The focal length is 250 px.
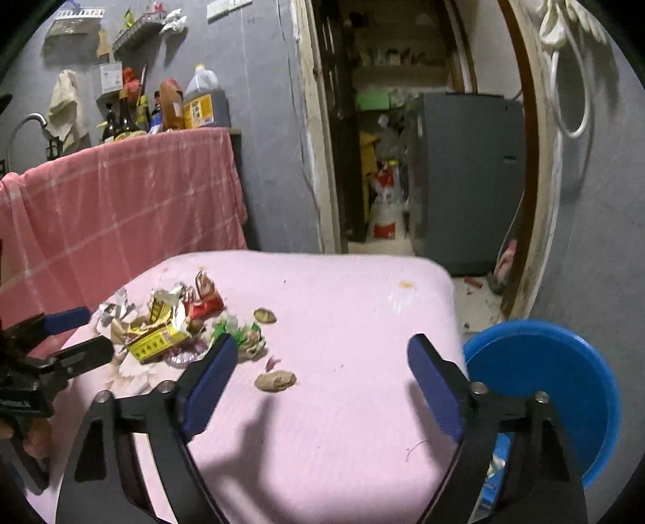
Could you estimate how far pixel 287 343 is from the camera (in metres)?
0.187

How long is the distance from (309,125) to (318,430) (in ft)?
2.231

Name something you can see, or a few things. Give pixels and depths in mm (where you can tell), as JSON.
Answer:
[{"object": "grey cabinet", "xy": [468, 169], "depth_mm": 824}, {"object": "blue basin", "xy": [564, 383]}, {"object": "pink checked towel", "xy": [121, 210], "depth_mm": 314}]

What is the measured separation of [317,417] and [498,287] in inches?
44.27

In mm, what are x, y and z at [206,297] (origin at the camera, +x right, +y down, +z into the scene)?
(-116, 29, 232)

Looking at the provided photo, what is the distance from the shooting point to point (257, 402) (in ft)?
0.449

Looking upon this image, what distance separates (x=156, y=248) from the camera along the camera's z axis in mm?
406

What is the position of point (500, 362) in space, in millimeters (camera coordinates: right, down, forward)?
(268, 140, 275)

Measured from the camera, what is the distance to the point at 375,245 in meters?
1.529

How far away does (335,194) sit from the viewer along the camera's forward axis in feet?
2.349

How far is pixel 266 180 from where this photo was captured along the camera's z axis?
0.693m

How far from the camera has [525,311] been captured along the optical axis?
665 millimetres

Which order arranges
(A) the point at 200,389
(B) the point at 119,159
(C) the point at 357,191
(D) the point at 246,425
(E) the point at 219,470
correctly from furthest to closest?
1. (C) the point at 357,191
2. (B) the point at 119,159
3. (D) the point at 246,425
4. (E) the point at 219,470
5. (A) the point at 200,389

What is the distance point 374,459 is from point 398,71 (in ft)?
6.760

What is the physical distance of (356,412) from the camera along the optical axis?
12.4 centimetres

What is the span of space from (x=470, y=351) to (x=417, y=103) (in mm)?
1030

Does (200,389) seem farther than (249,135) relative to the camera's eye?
No

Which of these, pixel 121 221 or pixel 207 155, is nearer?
pixel 121 221
